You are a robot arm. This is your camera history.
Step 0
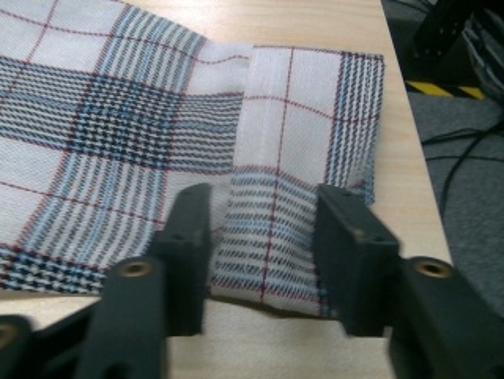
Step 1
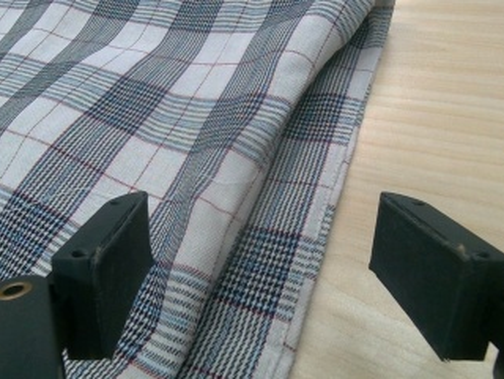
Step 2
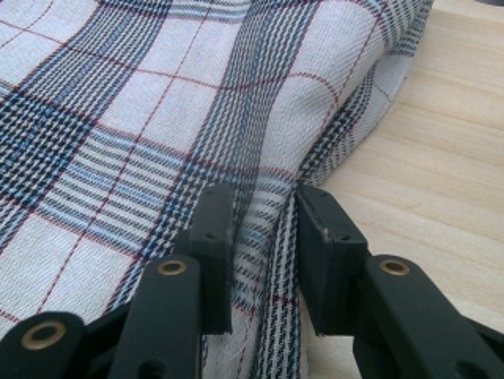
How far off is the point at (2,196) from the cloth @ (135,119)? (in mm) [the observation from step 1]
They're about 88 mm apart.

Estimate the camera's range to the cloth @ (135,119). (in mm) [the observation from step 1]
208 mm, roughly.

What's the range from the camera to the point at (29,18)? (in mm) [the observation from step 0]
Approximately 149 mm.

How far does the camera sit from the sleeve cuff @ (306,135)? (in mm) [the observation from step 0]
129 mm.

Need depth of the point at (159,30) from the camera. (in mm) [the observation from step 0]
155 mm, roughly.

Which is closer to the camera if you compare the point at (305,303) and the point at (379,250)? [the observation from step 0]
The point at (379,250) is in front.

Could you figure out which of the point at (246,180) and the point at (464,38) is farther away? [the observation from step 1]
Probably the point at (464,38).

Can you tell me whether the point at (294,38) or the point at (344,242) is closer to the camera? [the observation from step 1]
The point at (344,242) sits closer.

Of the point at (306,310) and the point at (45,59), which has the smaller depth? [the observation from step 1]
The closer one is the point at (306,310).

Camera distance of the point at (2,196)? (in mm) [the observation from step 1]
Roughly 186 mm from the viewpoint.

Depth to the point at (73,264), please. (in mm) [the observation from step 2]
It's 88 mm away.

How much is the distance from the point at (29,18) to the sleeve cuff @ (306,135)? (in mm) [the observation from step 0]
136 mm or so.

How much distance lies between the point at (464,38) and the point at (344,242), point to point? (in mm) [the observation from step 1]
Roughly 173 mm.

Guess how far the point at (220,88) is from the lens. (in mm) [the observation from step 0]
Estimated at 144 mm.

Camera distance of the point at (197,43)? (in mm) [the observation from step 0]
About 156 mm.

